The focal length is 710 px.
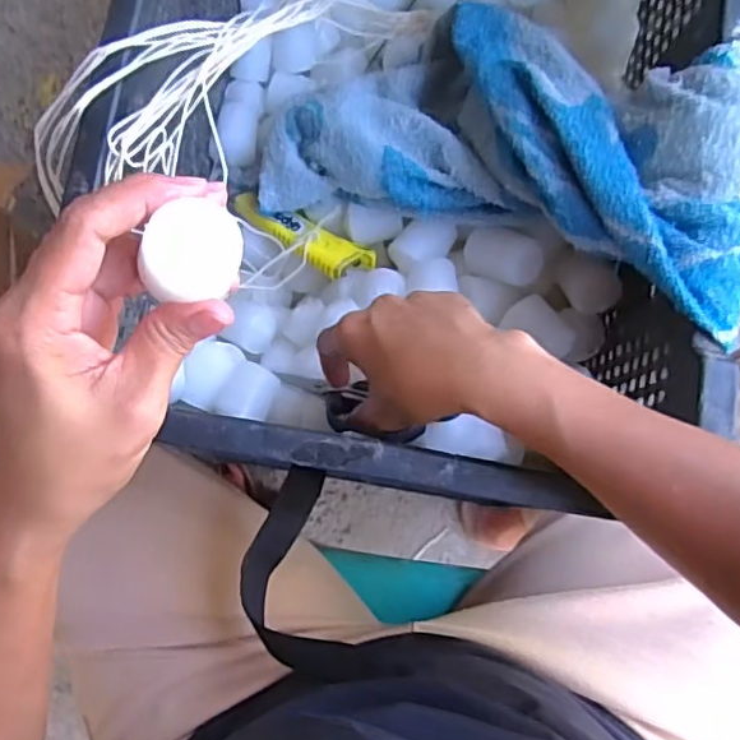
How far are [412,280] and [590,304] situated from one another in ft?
0.403

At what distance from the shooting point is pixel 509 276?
517 mm

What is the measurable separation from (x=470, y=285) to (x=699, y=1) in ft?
0.717

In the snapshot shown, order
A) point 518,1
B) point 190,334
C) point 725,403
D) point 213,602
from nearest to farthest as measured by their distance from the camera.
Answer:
point 190,334, point 725,403, point 213,602, point 518,1

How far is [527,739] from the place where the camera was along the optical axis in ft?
1.124

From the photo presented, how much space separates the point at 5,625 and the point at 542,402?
9.77 inches

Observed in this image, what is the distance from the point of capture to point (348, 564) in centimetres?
54.5

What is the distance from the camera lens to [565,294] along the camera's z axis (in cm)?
52.1

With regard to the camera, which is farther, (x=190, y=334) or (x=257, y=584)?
(x=257, y=584)

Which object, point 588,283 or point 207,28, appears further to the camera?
point 588,283

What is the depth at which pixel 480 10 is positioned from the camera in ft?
1.814

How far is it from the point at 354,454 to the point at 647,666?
0.237 m

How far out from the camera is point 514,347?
35.8cm

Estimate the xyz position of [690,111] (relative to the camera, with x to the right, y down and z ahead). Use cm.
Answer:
(17.2, -14.0, 41.2)

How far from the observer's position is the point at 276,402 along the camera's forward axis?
1.648 feet

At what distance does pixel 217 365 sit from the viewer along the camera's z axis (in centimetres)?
50.7

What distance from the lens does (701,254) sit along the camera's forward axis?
393mm

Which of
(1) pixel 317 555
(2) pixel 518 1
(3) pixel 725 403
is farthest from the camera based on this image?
(2) pixel 518 1

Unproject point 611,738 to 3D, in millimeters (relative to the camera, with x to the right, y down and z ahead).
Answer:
(130, 202, 404)

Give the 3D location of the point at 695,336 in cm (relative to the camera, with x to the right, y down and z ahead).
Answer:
(16.9, -1.7, 39.6)

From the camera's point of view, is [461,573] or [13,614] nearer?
[13,614]

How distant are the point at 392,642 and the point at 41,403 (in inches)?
10.44

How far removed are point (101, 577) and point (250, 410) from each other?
0.158 m
